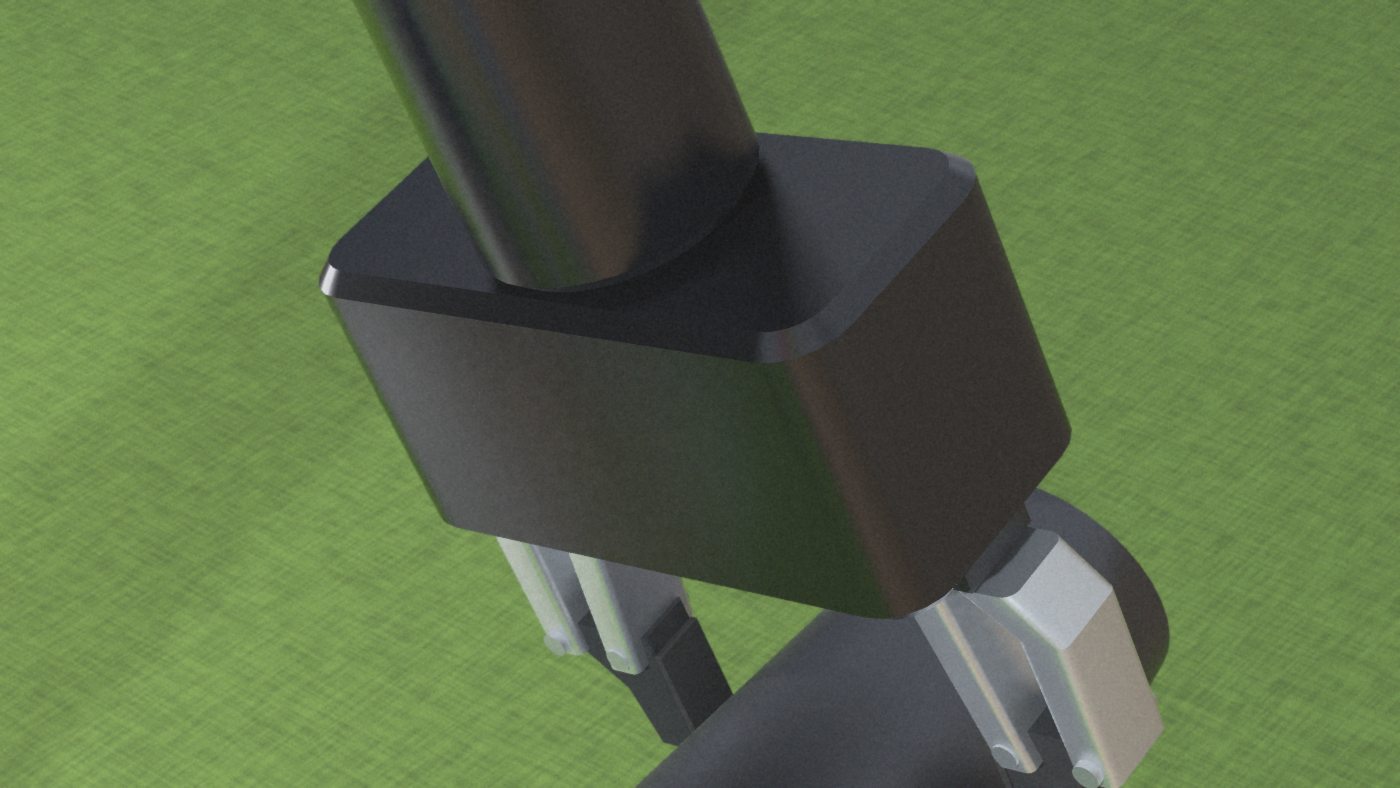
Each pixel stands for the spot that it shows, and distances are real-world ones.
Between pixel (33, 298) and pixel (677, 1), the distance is 97.6 cm.
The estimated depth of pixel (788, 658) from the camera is 51.3 cm.
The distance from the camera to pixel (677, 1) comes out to 43.0 cm.
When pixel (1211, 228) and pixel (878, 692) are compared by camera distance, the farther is pixel (1211, 228).
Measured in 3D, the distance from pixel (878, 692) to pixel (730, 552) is 5.6 cm.
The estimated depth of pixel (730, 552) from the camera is 45.4 cm.
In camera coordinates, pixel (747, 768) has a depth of 48.8 cm.
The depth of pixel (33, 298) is 136.4 cm.
